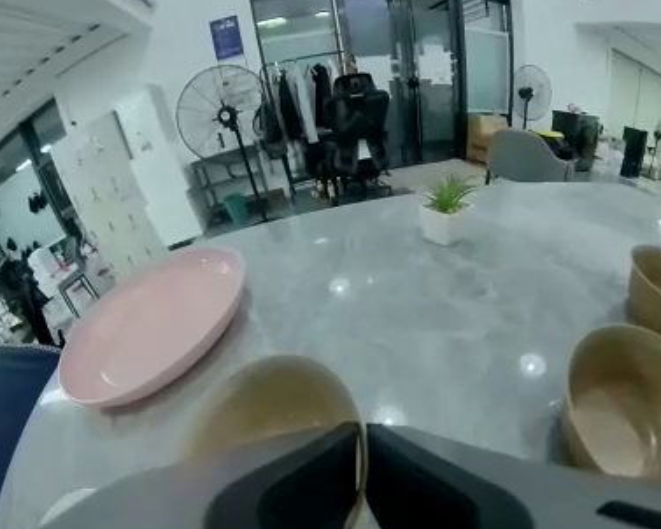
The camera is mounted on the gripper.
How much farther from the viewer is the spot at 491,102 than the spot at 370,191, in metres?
approx. 0.63 metres

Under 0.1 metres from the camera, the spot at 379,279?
no

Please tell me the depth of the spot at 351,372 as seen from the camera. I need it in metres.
approx. 0.19 metres

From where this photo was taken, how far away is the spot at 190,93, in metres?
approx. 2.49 metres

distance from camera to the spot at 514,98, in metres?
approx. 3.13 metres

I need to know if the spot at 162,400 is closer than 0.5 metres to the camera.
yes

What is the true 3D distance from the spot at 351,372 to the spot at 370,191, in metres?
approx. 2.65 metres

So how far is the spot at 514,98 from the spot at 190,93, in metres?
approx. 4.28 metres

